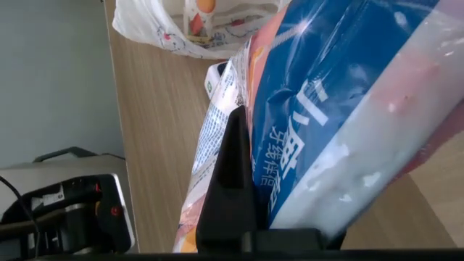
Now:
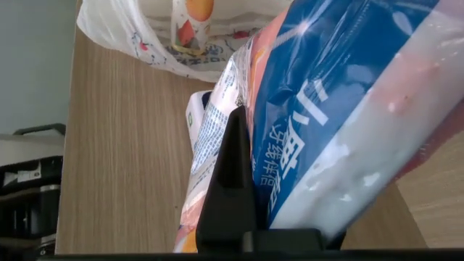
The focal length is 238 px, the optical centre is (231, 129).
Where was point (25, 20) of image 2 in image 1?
[35, 39]
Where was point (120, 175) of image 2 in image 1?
[164, 132]
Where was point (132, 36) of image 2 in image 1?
[157, 30]
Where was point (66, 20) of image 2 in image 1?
[71, 35]
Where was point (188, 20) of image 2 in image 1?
[197, 13]
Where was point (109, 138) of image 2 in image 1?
[150, 108]
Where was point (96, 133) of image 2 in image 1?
[140, 105]
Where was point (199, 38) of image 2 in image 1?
[207, 27]
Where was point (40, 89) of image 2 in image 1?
[58, 99]
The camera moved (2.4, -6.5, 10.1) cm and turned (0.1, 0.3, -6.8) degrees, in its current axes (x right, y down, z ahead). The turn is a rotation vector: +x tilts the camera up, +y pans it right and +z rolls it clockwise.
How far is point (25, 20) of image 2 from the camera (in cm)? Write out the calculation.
Match in image 1: (35, 39)
Lens distortion: small
With the camera's turn undone = (35, 39) rotated by (-0.1, -0.3, 6.8) degrees = (45, 16)
Parallax in x = 45 - 25 = 20 px
Pixels from centre = 45 - 231 = -186 px
Depth = (focal length * move right - pixels from centre * move ahead) / parallax = (238 * 2.4 - (-186) * 10.1) / 20 = (571.2 - (-1878.6)) / 20 = 2449.8 / 20 = 122.5 cm
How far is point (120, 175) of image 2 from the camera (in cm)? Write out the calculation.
Match in image 1: (164, 132)
Lens distortion: small
With the camera's turn undone = (164, 132) rotated by (-0.1, -0.3, 6.8) degrees = (163, 124)
Parallax in y = 124 - 175 = -51 px
Pixels from centre = 124 - 129 = -5 px
Depth = (focal length * move down - pixels from centre * move ahead) / parallax = (238 * (-6.5) - (-5) * 10.1) / (-51) = (-1547 - (-50.5)) / (-51) = -1496.5 / (-51) = 29.3 cm
